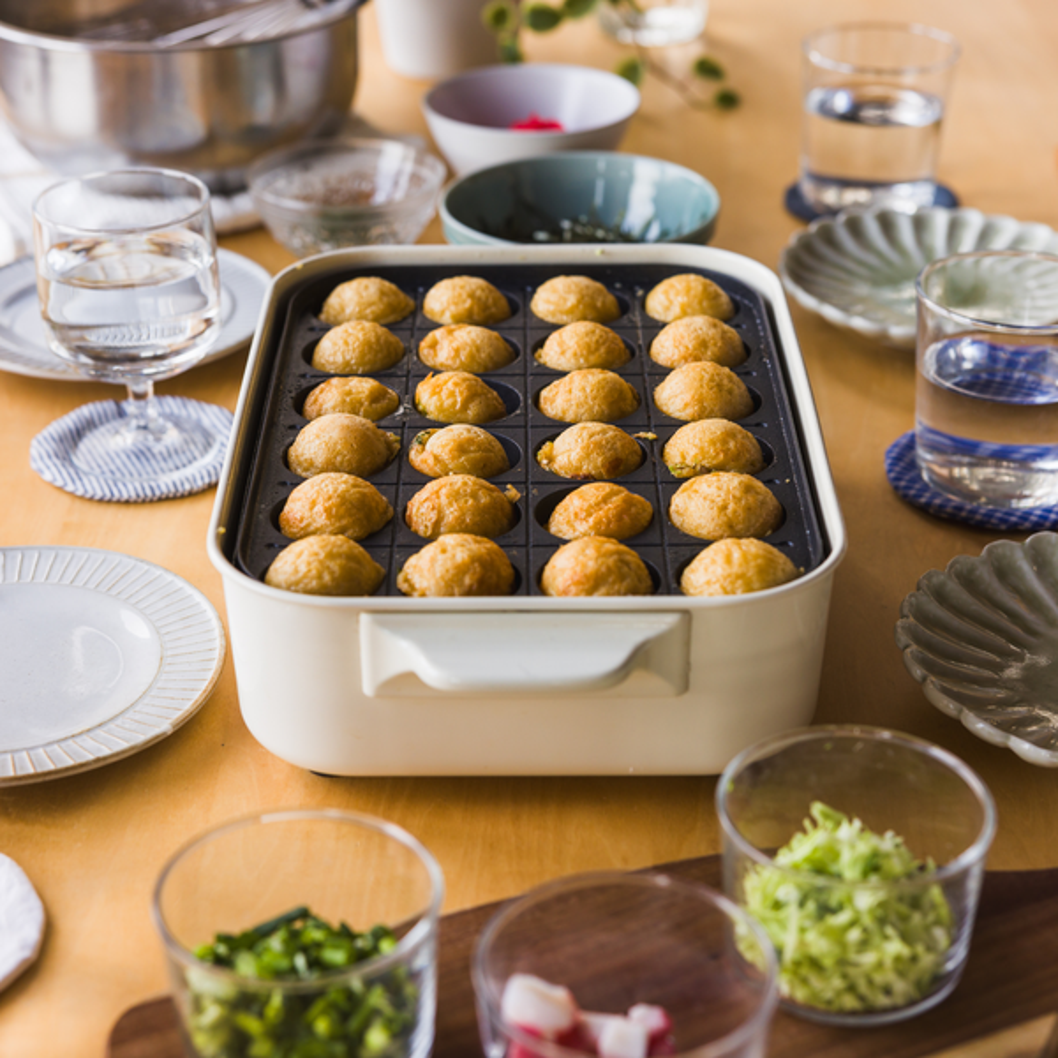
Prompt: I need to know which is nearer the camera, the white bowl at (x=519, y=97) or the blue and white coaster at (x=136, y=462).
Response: the blue and white coaster

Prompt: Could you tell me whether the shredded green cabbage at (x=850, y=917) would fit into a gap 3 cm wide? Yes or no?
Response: no

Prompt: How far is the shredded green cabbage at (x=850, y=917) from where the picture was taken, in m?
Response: 0.623 m

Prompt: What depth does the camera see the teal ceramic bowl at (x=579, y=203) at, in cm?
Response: 104.3 cm

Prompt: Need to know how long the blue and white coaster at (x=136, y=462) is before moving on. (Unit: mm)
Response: 90 mm

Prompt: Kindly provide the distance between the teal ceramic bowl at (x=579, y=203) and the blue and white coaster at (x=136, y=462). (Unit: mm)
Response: 291 mm

